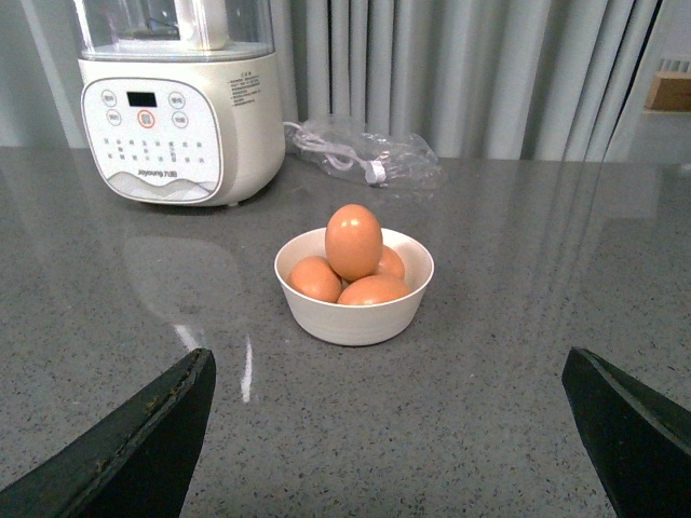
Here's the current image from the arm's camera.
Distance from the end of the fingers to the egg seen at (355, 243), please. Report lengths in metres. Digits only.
0.208

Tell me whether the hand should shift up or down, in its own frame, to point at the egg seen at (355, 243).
down

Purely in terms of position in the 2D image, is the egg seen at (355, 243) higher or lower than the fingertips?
higher

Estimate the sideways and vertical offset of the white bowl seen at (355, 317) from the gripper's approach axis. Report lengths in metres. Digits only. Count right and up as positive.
[-0.002, -0.102]

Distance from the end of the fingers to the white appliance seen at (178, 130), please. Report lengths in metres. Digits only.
0.416

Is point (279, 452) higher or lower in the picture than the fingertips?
lower

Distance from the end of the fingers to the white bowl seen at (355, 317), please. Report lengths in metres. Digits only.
0.182

